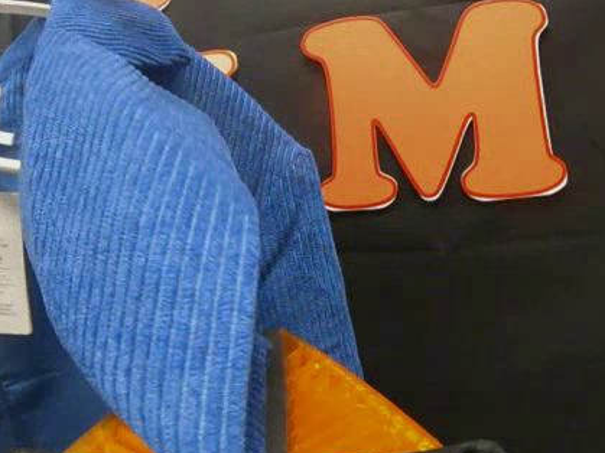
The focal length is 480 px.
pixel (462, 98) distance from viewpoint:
58 cm
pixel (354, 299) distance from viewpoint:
69 cm
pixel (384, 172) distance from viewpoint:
64 cm
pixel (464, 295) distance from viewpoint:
63 cm
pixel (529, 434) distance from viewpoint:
62 cm
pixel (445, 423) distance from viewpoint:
66 cm
